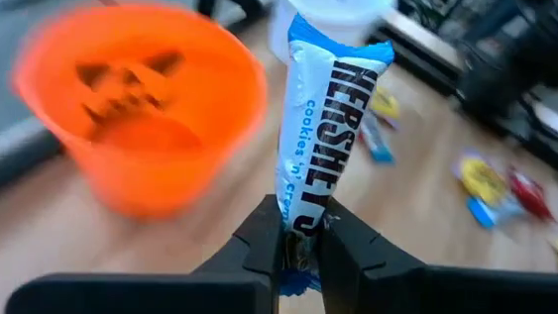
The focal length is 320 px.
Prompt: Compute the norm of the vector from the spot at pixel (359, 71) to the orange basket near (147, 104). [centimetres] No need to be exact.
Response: 26

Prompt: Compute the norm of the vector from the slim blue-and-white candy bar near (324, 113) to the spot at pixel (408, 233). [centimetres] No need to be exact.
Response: 31

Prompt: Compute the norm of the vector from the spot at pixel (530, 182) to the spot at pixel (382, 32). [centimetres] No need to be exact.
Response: 32

